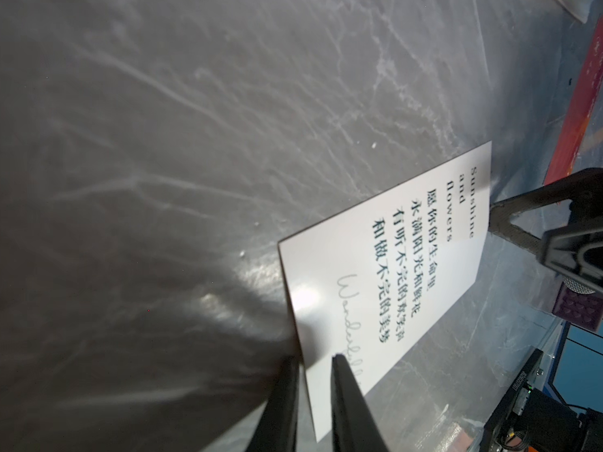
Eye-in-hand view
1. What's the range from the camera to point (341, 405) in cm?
7.4cm
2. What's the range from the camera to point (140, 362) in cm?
6.8cm
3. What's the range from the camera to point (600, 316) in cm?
39.2cm
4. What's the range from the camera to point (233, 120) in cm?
6.5cm
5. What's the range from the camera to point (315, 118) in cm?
7.8cm
